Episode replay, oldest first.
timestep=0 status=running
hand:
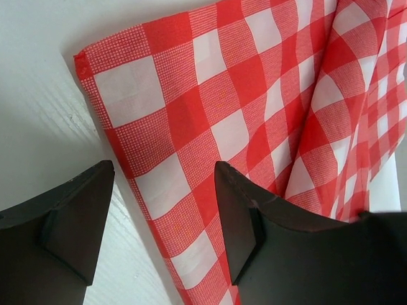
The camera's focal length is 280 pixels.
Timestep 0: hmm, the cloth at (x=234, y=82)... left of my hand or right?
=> right
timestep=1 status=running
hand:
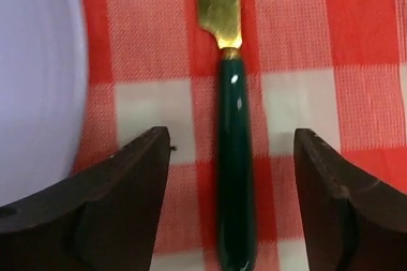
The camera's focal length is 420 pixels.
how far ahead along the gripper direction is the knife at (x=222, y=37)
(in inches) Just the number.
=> 1.3
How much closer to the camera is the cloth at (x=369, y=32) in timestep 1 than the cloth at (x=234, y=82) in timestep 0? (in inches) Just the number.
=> 1.4
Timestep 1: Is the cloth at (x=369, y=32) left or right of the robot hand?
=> right
